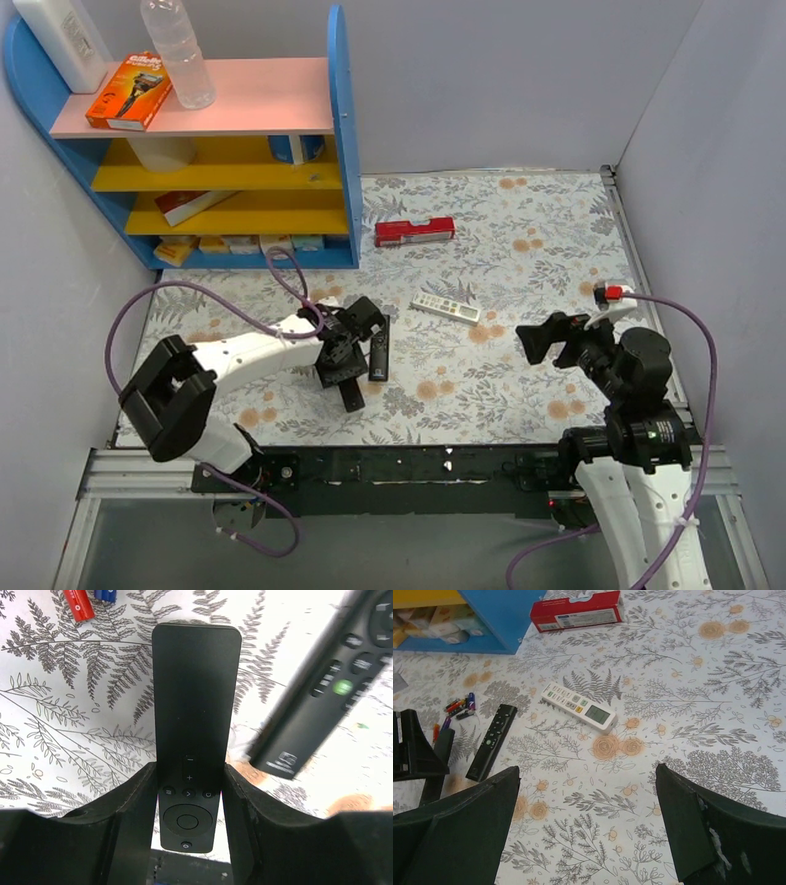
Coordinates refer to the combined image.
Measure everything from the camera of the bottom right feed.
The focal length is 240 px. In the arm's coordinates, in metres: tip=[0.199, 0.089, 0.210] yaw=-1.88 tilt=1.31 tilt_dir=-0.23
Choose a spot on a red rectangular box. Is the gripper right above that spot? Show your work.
Red rectangular box: at (575, 611)
Spot straight below the gripper: (635, 813)
Error right in the picture ~ -0.077 m
Error up in the picture ~ 0.368 m
Picture right, in the arm's axes = (cos(yaw), sin(yaw)) = (cos(-1.88), sin(-1.88)) = (-0.304, -0.953)
Picture up, in the arm's axes = (-sin(yaw), cos(yaw)) = (0.953, -0.304)
Move = error right * picture right + error up * picture up = -0.077 * (-0.304, -0.953) + 0.368 * (0.953, -0.304) = (0.374, -0.038) m
Target = tip + move = (0.199, 0.089) + (0.374, -0.038) = (0.573, 0.051) m
Distance to move = sqrt(0.374**2 + (-0.038)**2) = 0.376 m
Lined up (within 0.02 m)? 0.376 >= 0.02, so no
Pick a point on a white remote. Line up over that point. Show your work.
White remote: at (578, 706)
Spot straight below the gripper: (635, 813)
Error right in the picture ~ -0.076 m
Error up in the picture ~ 0.168 m
Picture right, in the arm's axes = (cos(yaw), sin(yaw)) = (cos(-1.88), sin(-1.88)) = (-0.304, -0.953)
Picture up, in the arm's axes = (-sin(yaw), cos(yaw)) = (0.953, -0.304)
Move = error right * picture right + error up * picture up = -0.076 * (-0.304, -0.953) + 0.168 * (0.953, -0.304) = (0.183, 0.021) m
Target = tip + move = (0.199, 0.089) + (0.183, 0.021) = (0.382, 0.110) m
Distance to move = sqrt(0.183**2 + 0.021**2) = 0.184 m
Lined up before the move (within 0.02 m)? 0.184 >= 0.02, so no
